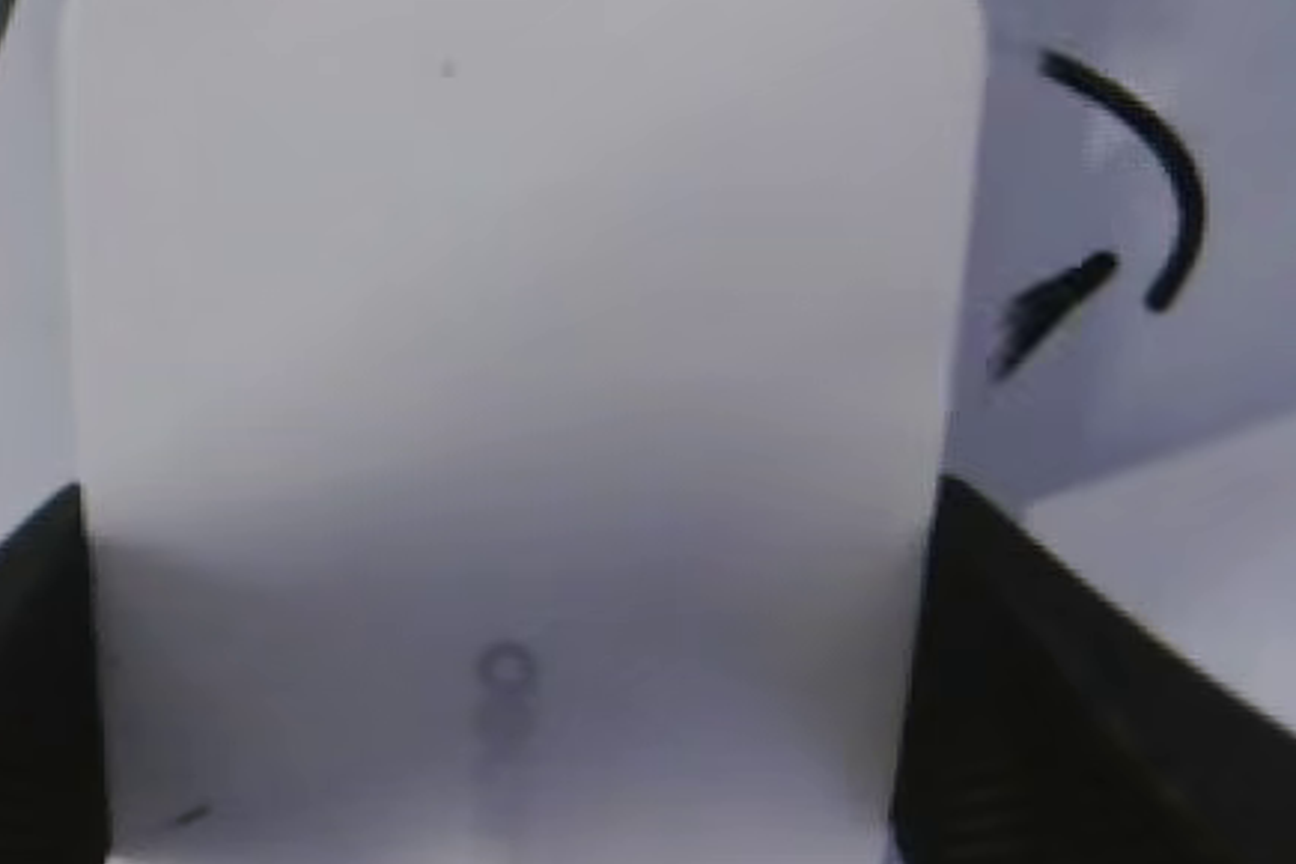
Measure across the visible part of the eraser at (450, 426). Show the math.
Actual span ~ 6.1 cm
Opposite edges: (78, 426), (942, 426)
Span in the image = 942 - 78 = 864 px
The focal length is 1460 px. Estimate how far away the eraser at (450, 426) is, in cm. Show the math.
Depth = focal length * actual span / span in the image = 1460 * 6.1 / 864 = 10.3 cm
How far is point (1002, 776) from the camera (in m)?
0.092
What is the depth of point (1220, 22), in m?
0.136
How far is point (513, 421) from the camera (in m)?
0.104
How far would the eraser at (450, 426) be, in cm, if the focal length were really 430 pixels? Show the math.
Depth = focal length * actual span / span in the image = 430 * 6.1 / 864 = 3.0 cm
